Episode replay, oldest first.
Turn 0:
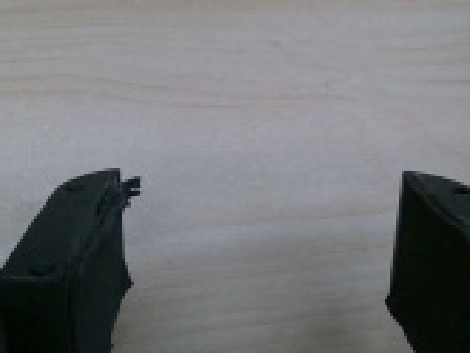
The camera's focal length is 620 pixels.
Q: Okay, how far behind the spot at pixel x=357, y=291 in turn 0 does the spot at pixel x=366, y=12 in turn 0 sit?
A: 0.034m
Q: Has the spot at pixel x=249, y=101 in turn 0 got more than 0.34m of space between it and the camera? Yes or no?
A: no
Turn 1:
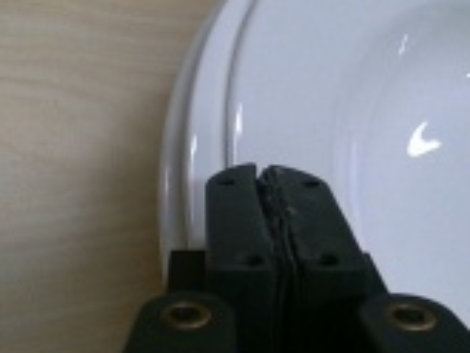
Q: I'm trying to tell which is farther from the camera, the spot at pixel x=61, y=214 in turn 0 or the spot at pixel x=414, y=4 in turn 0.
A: the spot at pixel x=414, y=4 in turn 0
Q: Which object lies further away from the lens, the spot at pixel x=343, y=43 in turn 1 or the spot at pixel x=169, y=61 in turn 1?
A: the spot at pixel x=169, y=61 in turn 1
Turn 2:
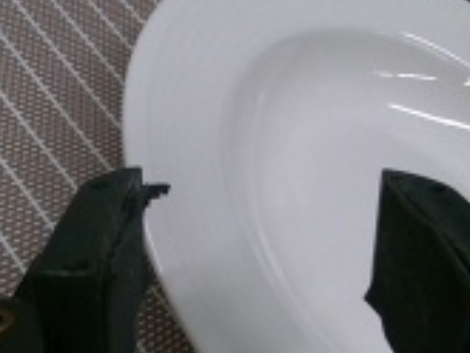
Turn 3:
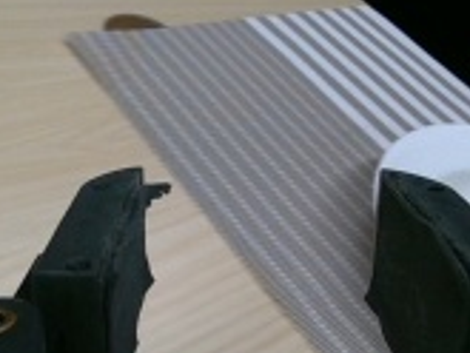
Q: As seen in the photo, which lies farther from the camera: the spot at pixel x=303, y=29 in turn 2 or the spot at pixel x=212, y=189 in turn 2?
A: the spot at pixel x=303, y=29 in turn 2
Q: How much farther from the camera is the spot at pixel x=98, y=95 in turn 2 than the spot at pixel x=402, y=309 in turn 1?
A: 0.122m
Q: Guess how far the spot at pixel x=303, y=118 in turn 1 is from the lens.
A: 0.136m
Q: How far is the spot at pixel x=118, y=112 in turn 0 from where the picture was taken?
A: 0.133m
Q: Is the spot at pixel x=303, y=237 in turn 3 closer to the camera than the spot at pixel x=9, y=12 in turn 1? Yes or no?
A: no
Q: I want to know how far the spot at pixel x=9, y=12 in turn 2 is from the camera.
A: 0.201m
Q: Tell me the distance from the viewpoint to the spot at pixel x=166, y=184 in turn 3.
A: 0.320m
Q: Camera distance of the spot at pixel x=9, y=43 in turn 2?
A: 0.193m
